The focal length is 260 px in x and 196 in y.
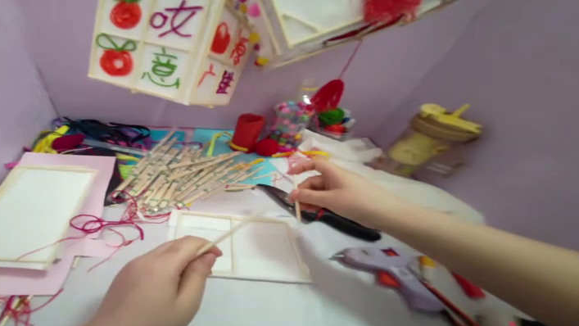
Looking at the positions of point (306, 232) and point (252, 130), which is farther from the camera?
point (252, 130)

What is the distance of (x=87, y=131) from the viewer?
0.45 m

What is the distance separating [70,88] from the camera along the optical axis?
48.1 cm

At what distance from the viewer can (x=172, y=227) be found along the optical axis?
348mm

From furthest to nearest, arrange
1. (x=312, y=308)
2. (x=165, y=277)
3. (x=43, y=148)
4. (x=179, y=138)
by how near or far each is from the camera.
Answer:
(x=179, y=138) → (x=43, y=148) → (x=312, y=308) → (x=165, y=277)

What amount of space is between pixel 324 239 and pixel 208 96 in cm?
33.0

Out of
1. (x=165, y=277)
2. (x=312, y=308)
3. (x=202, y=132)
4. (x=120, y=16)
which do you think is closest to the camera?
(x=165, y=277)

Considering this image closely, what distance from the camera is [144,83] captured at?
0.949 ft

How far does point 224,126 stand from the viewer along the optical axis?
25.27 inches

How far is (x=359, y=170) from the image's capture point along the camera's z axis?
0.60m

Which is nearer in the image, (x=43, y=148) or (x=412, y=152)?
(x=43, y=148)

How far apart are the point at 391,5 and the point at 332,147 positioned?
0.39 m

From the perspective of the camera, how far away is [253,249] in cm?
36.5

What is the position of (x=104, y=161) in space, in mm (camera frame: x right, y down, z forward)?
(-321, -7, 385)

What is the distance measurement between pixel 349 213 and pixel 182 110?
1.535ft

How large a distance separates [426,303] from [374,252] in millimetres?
85

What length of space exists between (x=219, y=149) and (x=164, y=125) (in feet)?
0.52

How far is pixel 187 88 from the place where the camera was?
0.29 metres

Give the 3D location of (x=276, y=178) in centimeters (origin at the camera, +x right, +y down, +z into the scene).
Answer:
(-2.8, 4.1, 52.2)

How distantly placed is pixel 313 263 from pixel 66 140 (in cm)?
51.4

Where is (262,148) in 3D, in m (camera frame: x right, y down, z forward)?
(-0.059, -0.043, 0.573)

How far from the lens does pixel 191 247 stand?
0.630 ft

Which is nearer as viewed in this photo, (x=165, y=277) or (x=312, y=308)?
(x=165, y=277)
